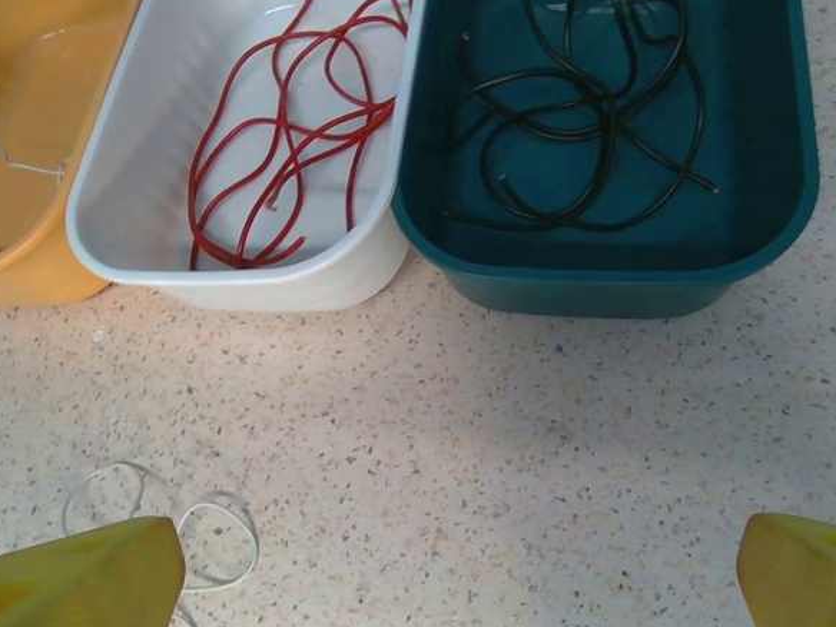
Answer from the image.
Taken left-right from the claw, the orange tray seen at <33, 161> is located 27.7 cm left.
In the camera picture, the jaws need to travel toward the orange tray seen at <33, 161> by going up.
From where the picture was taken, the orange tray seen at <33, 161> is about 36.5 cm away.
